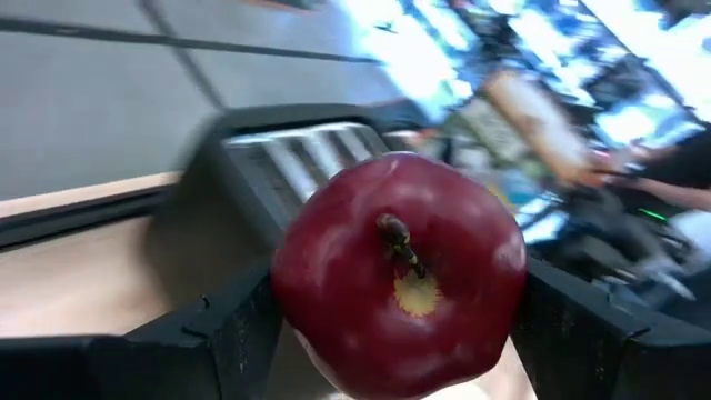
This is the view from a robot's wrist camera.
**I want to know how far the surface at (141, 129) is from the camera. Reply in plain English.**
It's about 147 cm away.

**Let me know the depth of the surface at (259, 276). Reply in plain English.**
The surface at (259, 276) sits about 9 cm away.

**Distance of the surface at (236, 138) from the lens? Reply in plain English.**
The depth is 27 cm.

